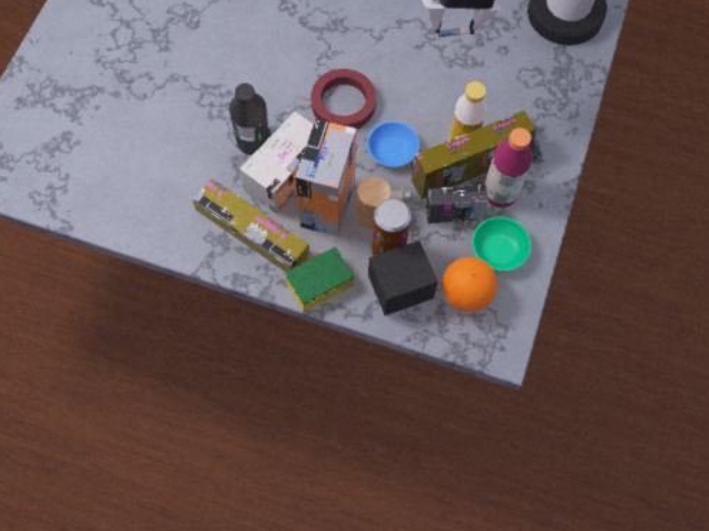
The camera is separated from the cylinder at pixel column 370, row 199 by 1.33 m.
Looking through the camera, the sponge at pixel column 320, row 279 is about 1.33 m away.
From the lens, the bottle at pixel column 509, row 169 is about 1.31 m away.
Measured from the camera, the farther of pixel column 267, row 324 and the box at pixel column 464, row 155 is pixel column 267, row 324.
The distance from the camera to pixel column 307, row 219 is 1.37 m.
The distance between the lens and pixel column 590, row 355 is 2.02 m.
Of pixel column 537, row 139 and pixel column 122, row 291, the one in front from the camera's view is pixel column 537, row 139.
